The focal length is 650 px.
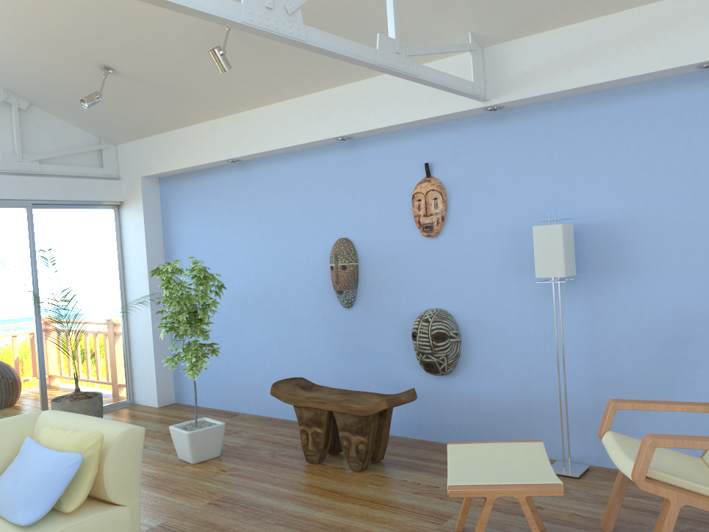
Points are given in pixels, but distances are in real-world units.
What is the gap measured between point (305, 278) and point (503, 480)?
114 inches

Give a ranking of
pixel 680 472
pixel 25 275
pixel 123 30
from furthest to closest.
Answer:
pixel 25 275 > pixel 123 30 > pixel 680 472

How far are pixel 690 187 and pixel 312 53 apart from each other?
95.9 inches

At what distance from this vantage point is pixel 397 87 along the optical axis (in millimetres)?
4342

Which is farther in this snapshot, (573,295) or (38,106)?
(38,106)

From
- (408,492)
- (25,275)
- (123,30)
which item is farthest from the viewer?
(25,275)

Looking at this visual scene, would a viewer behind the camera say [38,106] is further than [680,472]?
Yes

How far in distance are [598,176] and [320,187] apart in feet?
6.99

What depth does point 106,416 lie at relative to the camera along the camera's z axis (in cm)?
603

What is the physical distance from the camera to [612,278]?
3753 millimetres

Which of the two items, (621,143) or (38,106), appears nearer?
(621,143)

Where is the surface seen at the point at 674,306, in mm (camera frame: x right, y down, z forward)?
(1755, 219, 3558)

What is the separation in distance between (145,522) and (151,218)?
11.2 feet

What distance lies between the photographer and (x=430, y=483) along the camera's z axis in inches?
149

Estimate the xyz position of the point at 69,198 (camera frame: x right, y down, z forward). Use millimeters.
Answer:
(-2589, -611, 5935)

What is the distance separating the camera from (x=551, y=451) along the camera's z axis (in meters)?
4.05

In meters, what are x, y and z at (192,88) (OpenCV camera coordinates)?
(-1.25, -1.37, 5.03)

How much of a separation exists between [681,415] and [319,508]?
2.04 metres

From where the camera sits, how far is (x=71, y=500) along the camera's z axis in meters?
2.76

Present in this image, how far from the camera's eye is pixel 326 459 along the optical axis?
14.3ft

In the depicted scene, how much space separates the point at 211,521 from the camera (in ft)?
11.3

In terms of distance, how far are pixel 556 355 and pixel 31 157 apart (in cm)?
466

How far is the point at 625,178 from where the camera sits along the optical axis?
3674mm
